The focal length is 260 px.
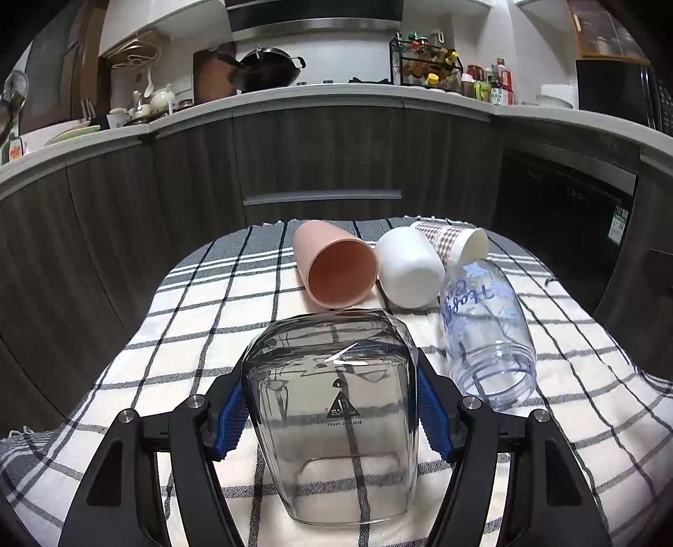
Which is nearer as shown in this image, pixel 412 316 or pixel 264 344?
pixel 264 344

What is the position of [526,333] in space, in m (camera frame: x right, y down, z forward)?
(0.131, 0.032, 0.138)

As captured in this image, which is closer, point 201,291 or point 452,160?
point 201,291

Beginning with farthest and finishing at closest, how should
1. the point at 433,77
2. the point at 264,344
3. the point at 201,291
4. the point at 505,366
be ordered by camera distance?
the point at 433,77 > the point at 201,291 > the point at 505,366 > the point at 264,344

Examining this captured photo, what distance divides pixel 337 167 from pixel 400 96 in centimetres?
35.4

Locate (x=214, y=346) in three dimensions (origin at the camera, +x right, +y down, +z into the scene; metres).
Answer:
(-0.112, 0.056, 0.219)

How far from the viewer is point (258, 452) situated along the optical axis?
13.8 centimetres

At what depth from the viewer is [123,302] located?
0.69 m

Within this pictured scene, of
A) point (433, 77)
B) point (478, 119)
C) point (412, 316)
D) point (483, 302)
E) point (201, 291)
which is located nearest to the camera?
point (483, 302)

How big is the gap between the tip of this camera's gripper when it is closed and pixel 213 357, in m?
0.14

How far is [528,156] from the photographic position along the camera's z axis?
59.9 cm

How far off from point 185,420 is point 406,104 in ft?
3.22

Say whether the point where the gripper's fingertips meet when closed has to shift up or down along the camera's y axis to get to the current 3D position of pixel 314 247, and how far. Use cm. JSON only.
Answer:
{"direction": "up", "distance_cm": 7.1}

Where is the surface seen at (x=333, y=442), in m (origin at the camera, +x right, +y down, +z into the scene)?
(0.000, 0.056, 0.081)

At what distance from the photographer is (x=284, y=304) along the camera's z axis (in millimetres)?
274

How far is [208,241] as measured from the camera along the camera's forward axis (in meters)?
1.00

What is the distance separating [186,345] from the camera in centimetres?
21.8

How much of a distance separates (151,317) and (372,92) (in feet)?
2.88

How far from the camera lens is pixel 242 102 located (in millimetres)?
685

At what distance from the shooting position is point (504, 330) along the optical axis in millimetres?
140

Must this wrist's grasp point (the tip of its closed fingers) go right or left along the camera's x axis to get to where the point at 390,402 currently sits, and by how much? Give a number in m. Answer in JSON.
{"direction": "right", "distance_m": 0.020}

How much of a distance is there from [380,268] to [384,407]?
0.596 feet

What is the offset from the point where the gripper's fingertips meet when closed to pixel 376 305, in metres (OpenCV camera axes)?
(0.045, -0.015, 0.136)

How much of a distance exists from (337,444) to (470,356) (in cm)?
10.6

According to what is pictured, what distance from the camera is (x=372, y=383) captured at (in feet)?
0.27

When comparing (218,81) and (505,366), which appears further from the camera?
(218,81)

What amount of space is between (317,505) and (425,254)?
219 mm
